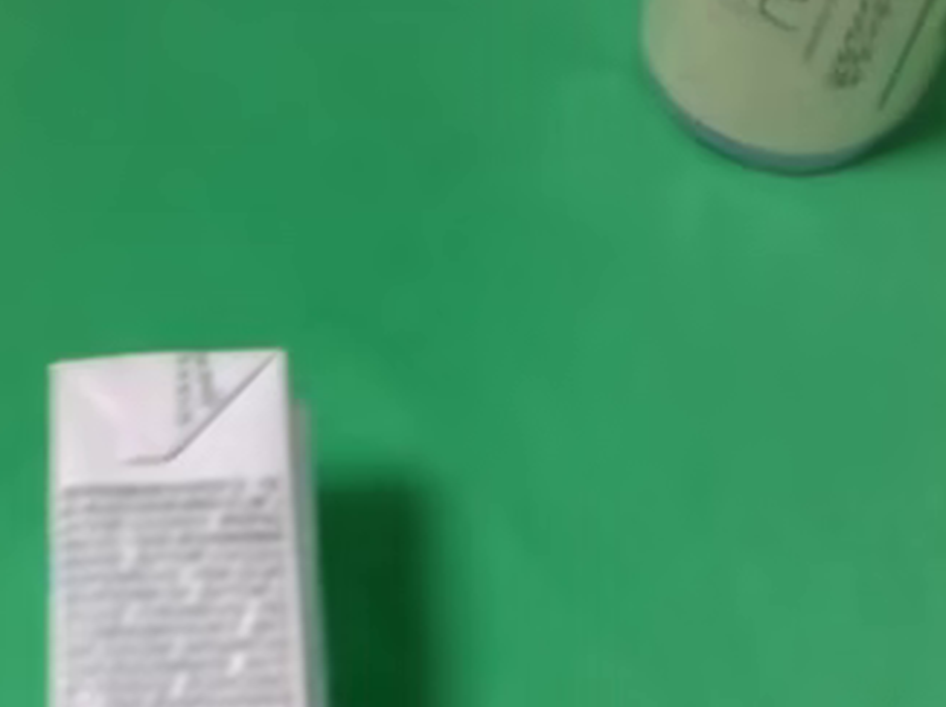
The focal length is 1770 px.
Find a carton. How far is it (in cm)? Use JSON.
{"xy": [184, 676], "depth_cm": 27.9}
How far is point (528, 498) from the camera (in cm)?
36.0
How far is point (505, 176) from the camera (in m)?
0.39
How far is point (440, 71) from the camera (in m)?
0.40
